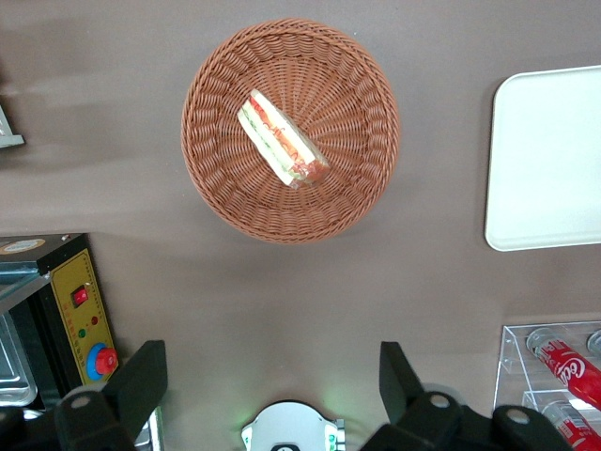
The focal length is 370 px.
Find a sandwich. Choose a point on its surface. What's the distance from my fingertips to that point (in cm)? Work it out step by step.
Where the fingertips would meet: pixel (276, 347), depth ≈ 16.3 cm
Sandwich: pixel (281, 139), depth ≈ 44.5 cm
Ahead = object depth - fingertip depth = 44.5 - 16.3 = 28.2 cm
Right of the fingertips ≈ -1.5 cm
Down from the fingertips ≈ -16.3 cm
Distance = √(ahead² + right² + down²) = √(28.2² + (-1.5)² + (-16.3)²) = 32.6 cm
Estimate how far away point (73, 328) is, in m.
0.540
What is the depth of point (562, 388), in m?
0.676
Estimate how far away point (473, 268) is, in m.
0.605
